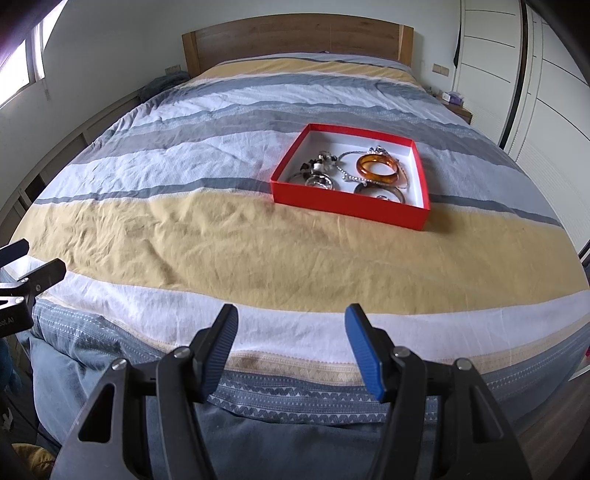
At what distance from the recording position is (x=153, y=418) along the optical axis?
0.117 meters

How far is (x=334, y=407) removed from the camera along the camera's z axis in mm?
144

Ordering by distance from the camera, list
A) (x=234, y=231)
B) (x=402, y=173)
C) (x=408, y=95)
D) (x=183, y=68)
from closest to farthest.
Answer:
(x=234, y=231), (x=402, y=173), (x=408, y=95), (x=183, y=68)

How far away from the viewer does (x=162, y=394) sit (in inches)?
1.97

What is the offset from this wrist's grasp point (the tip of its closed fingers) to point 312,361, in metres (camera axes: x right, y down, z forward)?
(0.015, 0.055, 0.039)

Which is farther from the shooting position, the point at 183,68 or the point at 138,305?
the point at 183,68

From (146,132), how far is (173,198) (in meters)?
0.505

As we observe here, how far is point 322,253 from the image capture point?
23.3 centimetres

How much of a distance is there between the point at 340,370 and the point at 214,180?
31.3 centimetres

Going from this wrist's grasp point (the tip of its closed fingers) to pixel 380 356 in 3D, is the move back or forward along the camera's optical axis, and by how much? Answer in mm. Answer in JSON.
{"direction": "back", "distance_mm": 57}

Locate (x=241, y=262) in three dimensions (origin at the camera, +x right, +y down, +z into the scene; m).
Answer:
(-0.053, 0.015, 0.235)

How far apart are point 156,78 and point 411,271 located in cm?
236.5

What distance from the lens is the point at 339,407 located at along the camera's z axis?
0.474 feet

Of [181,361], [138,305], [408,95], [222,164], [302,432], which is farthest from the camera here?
[408,95]

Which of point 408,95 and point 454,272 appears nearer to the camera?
point 454,272

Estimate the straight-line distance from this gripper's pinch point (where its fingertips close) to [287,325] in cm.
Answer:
6.7

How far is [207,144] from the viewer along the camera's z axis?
16.85 inches

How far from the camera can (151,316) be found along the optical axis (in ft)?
0.634

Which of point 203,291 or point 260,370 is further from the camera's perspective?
point 203,291

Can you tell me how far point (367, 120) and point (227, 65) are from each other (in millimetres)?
1283

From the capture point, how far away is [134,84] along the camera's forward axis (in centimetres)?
120.8

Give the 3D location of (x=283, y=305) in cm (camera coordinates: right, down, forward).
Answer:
(-0.8, 5.3, 20.6)

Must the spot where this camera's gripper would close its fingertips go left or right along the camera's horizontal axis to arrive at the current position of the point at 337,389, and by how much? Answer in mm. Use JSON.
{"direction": "right", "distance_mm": 36}

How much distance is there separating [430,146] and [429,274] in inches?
13.95

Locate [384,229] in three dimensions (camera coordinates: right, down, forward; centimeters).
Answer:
(11.2, -2.3, 26.0)

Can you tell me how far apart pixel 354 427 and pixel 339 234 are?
0.202 m

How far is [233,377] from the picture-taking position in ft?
0.528
